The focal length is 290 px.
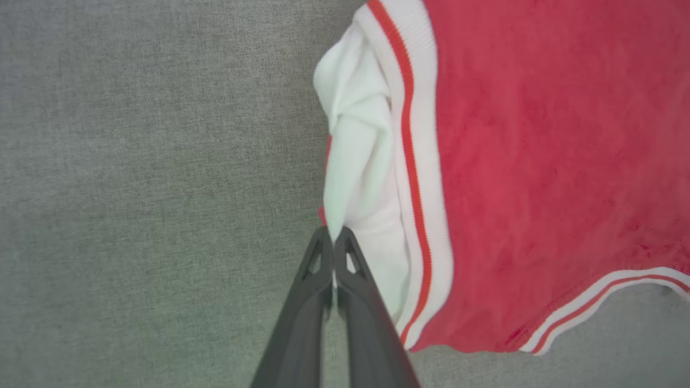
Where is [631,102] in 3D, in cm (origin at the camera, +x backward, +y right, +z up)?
(-18.2, 18.7, 6.0)

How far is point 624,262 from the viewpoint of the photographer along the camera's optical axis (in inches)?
7.05

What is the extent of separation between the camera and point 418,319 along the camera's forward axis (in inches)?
5.66

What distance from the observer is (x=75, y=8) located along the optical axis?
0.12 metres

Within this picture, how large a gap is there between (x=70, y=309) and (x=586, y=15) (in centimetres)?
33.0

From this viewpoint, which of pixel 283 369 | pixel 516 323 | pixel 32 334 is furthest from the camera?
pixel 516 323

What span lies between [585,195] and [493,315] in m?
0.09

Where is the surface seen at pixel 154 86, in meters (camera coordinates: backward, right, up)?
(-0.133, -0.092, 0.052)

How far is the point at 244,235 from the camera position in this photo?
0.14 metres

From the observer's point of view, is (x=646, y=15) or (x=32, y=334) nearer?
(x=32, y=334)

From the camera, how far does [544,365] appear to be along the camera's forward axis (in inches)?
6.70

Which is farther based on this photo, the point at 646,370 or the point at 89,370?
the point at 646,370

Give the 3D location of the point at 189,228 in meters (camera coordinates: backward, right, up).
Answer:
(-0.134, -0.073, -0.016)

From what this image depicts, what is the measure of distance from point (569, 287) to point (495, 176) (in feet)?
0.27

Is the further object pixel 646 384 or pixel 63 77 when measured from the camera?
pixel 646 384

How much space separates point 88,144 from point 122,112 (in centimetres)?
2.2

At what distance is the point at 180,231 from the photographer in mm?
133

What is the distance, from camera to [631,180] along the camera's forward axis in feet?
0.58

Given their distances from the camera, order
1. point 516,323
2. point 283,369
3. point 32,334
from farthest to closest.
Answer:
point 516,323, point 32,334, point 283,369

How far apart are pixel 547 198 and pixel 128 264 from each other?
0.22m

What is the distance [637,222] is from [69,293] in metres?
0.32

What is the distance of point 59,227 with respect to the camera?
0.410 feet

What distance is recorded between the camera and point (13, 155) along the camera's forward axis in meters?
0.12
